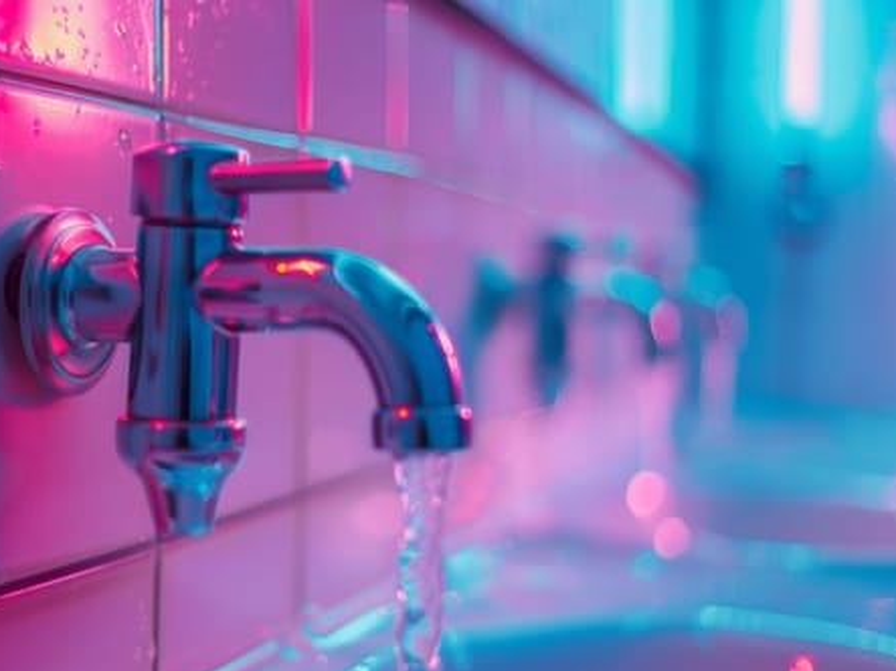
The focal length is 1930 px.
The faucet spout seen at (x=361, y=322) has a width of 2.3 centimeters.
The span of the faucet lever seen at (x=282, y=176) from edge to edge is 0.8 centimeters.
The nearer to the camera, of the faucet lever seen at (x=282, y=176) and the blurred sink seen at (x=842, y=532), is the faucet lever.
